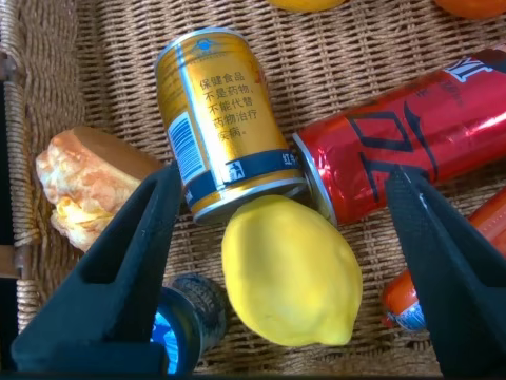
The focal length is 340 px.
Which side should I shove the red can located at <439, 116> from, right or left, so it slides out of the frame across the more distant side edge?
A: left B: right
=> B: right
Reading this photo right to left, which comes first, the yellow lemon or the red can located at <439, 116>?
A: the red can B: the yellow lemon
=> A: the red can
Ranking the objects by how close they appear to the image's bottom edge, closest first, does the yellow lemon rank above the red can located at <439, 116>?
A: yes B: no
=> A: yes
